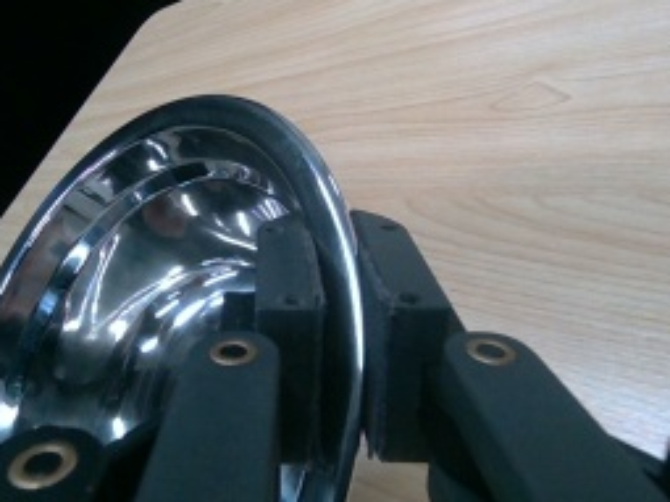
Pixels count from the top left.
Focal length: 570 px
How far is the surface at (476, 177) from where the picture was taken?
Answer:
23.4 cm
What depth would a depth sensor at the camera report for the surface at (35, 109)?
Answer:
111.7 cm
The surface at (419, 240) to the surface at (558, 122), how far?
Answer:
7.0 cm
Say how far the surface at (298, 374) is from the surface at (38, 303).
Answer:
13.2 cm
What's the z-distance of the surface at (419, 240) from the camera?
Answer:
23.0 cm
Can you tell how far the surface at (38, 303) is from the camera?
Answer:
17.4 cm
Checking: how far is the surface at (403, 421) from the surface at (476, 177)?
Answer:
17.0 cm
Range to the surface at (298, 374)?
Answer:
7.8 cm
